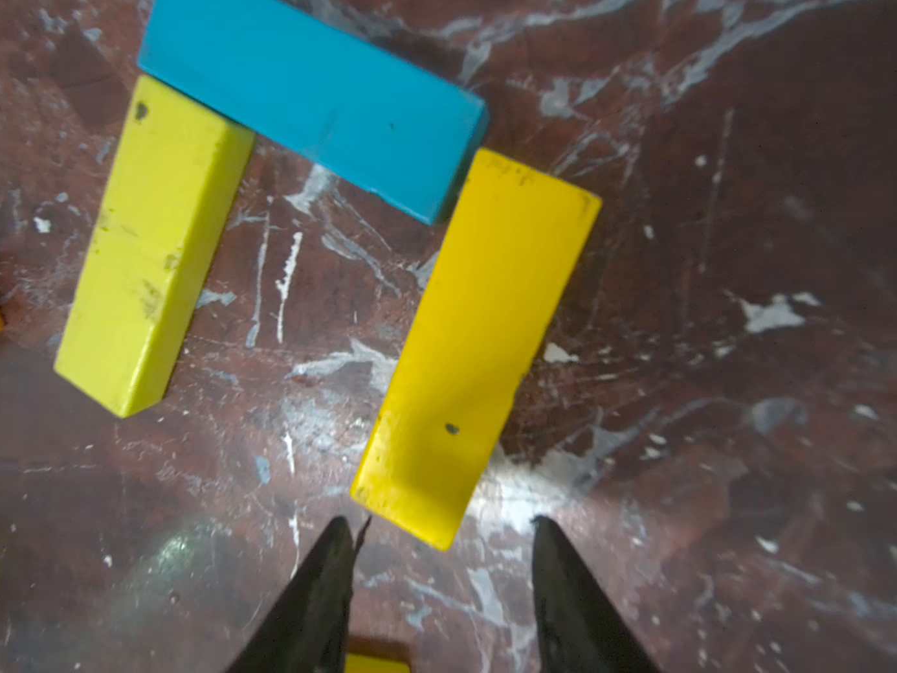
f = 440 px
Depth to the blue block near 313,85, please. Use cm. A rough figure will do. 11 centimeters or so.
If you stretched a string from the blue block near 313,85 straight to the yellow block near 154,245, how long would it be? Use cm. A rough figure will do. They're about 6 centimeters apart.
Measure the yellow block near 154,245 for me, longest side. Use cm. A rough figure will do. Looks like 9 centimeters.
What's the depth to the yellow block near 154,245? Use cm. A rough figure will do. About 12 centimeters from the camera.
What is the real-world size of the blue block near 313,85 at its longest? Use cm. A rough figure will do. I'd say 9 centimeters.
